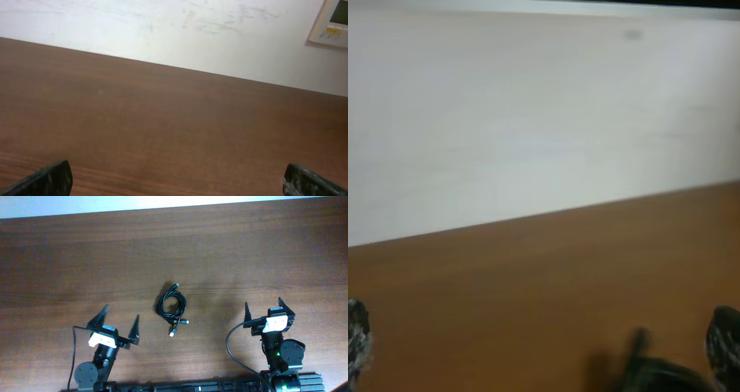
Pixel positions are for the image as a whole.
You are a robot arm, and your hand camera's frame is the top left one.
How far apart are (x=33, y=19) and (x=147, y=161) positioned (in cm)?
52.5

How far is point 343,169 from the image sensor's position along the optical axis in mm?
365

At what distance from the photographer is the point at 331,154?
394 millimetres

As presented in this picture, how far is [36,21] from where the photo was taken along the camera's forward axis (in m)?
0.586

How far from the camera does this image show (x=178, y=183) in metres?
0.293

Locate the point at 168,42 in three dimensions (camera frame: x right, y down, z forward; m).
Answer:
(-0.016, -0.150, 0.591)

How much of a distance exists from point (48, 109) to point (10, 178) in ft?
0.473

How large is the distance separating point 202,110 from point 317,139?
9.40 inches

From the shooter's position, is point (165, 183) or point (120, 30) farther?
point (120, 30)

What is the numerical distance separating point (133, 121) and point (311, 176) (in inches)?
13.20

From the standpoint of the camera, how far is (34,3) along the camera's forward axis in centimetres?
56.1

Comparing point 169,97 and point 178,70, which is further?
point 178,70

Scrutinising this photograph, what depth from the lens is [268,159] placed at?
1.174 feet

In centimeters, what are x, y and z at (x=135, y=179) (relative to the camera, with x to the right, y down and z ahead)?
(-5.1, 10.7, 28.8)

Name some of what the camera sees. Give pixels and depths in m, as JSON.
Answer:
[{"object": "wall thermostat", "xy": [347, 18], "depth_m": 0.515}]

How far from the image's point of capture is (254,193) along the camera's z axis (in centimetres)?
29.6

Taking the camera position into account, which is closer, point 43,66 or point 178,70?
point 43,66

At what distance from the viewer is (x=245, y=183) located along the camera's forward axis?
308 millimetres
